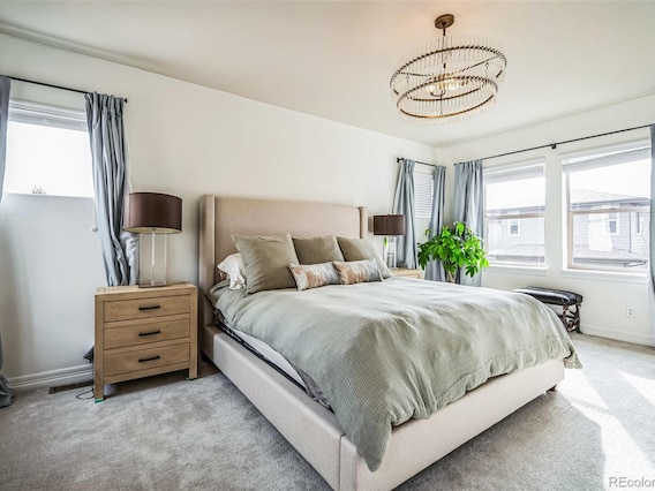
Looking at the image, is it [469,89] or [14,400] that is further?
[469,89]

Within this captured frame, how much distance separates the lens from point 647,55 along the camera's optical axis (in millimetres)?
2732

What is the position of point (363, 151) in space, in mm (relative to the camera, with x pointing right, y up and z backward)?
(493, 1301, -4364)

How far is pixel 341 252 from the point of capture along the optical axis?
324 centimetres

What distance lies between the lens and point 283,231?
3.38 metres

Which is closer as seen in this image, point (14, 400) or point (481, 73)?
point (14, 400)

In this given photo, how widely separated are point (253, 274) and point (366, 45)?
2.01 meters

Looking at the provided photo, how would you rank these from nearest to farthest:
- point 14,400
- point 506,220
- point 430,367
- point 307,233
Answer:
point 430,367, point 14,400, point 307,233, point 506,220

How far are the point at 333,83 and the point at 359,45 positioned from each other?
25.0 inches

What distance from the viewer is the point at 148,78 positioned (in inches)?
109

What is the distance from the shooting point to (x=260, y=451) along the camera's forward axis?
5.36ft

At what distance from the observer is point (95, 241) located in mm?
2496

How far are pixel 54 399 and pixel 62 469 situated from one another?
91cm

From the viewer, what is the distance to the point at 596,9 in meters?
2.15

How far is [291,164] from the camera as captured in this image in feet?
12.0

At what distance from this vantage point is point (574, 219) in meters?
4.11

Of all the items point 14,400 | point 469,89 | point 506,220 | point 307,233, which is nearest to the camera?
point 14,400

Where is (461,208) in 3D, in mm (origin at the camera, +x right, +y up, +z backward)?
(2088, 586, -5001)

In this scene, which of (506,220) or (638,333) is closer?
(638,333)

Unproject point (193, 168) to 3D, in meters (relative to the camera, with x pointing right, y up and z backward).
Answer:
(-1.31, 0.74, -2.98)

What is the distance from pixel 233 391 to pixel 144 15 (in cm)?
271

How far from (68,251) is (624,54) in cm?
479

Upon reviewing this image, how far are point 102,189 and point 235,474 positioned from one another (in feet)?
7.42
